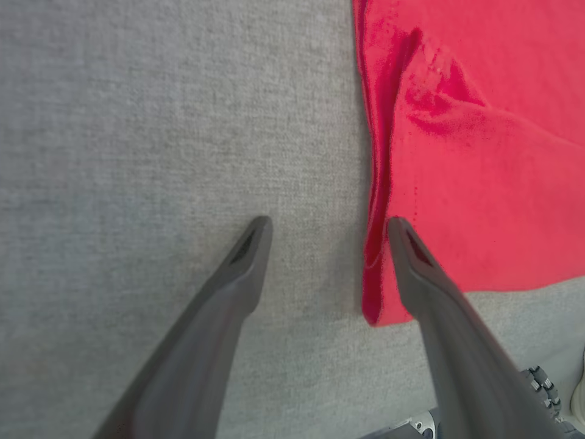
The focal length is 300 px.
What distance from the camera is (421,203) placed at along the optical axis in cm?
11.9

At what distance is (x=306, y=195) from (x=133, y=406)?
7.6 centimetres

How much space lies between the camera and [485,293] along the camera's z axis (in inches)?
5.85

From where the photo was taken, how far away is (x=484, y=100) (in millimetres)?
124

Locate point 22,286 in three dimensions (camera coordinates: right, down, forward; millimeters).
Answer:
(-75, 19, 87)

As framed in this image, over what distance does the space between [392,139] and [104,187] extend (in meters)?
0.099

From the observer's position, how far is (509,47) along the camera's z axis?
13.1 centimetres

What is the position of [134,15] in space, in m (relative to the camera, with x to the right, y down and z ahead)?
(-0.046, -0.059, 0.086)

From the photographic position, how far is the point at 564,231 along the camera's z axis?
15.1 centimetres

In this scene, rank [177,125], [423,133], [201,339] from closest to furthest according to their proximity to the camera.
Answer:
[201,339]
[177,125]
[423,133]

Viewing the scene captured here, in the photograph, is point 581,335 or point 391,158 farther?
point 581,335

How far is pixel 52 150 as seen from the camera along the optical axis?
84mm

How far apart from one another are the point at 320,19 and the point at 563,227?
16.8 cm

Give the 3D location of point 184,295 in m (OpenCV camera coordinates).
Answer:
(-0.035, 0.025, 0.101)

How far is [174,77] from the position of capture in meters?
0.091

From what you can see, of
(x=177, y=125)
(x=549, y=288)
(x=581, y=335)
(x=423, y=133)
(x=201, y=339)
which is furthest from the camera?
(x=581, y=335)

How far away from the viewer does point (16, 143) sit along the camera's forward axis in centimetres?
8.2

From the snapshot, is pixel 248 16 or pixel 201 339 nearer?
pixel 201 339

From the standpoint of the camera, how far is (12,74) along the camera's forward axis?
0.261 feet

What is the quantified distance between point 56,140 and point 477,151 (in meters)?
0.154

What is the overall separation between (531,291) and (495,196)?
0.252 ft

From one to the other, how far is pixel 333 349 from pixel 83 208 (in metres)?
0.103
